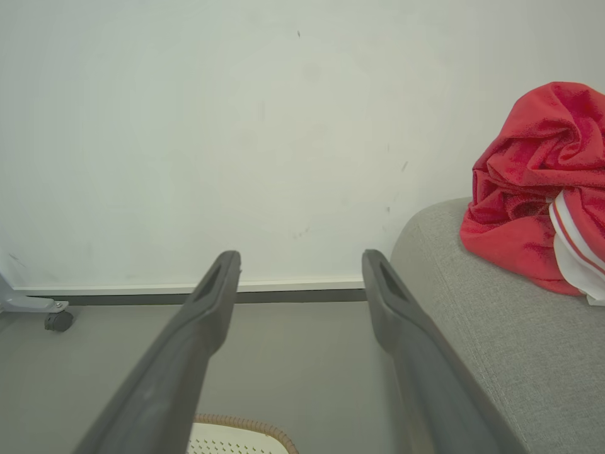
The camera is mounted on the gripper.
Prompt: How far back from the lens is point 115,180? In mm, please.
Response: I'd say 698 millimetres.

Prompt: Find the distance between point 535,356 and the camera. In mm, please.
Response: Somewhere near 223 millimetres.

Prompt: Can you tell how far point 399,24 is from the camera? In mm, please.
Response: That's 507 millimetres.

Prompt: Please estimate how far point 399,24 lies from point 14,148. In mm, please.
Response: About 843 millimetres apart.

